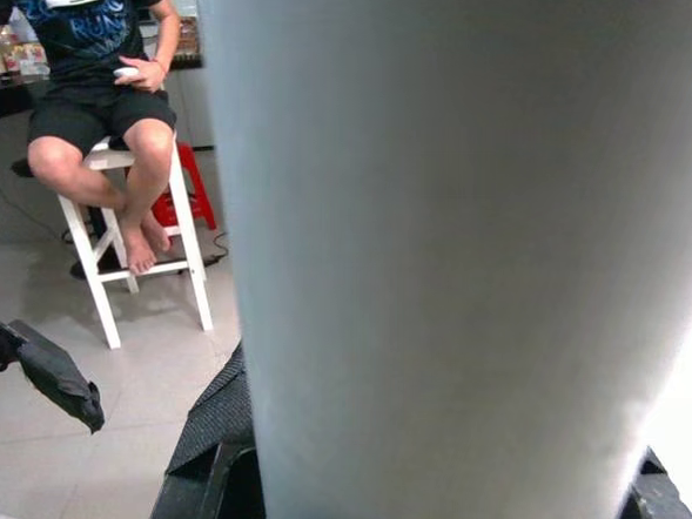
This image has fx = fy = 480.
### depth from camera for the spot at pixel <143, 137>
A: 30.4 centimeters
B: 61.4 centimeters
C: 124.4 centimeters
C

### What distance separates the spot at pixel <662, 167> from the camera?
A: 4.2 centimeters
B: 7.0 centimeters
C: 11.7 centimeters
A

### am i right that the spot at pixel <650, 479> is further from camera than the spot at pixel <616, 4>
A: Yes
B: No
A

